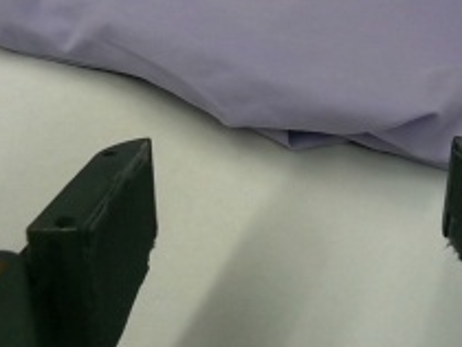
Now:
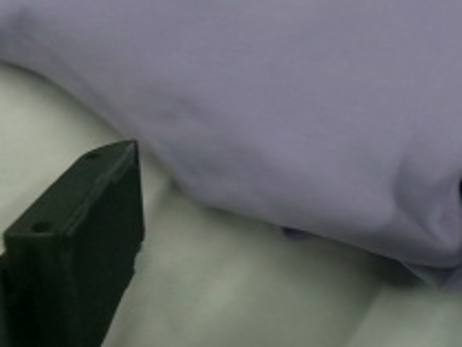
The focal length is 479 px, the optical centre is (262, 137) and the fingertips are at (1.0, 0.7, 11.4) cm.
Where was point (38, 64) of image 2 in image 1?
[115, 60]
